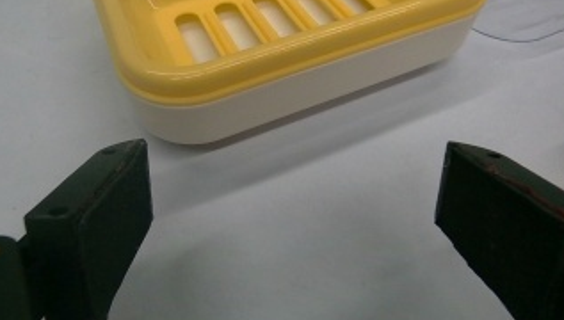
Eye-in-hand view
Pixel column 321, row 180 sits 12.7 centimeters from the camera.
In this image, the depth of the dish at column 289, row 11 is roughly 16.2 centimeters.
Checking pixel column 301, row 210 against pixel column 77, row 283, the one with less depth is pixel column 77, row 283.
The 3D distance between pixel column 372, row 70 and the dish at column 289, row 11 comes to 5.3 centimeters.
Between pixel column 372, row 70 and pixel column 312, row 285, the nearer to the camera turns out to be pixel column 312, row 285.
